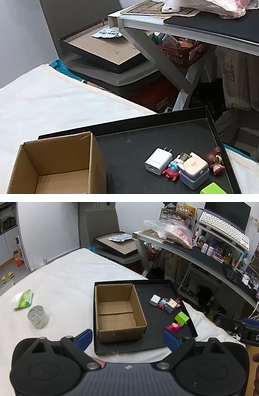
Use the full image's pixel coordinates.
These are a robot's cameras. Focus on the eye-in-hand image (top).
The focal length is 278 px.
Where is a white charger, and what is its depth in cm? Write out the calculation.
Pixel: (156, 162)
Edge pixels: (150, 171), (167, 150)
Size in the image = sqrt((167 - 150)^2 + (171 - 150)^2) = 27 px
Physical size ≈ 5.2 cm
Depth = focal length * physical size / size in the image = 278 * 5.2 / 27 = 53.5 cm
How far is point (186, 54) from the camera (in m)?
0.820
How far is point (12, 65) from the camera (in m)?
1.691
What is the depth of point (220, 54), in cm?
83.8
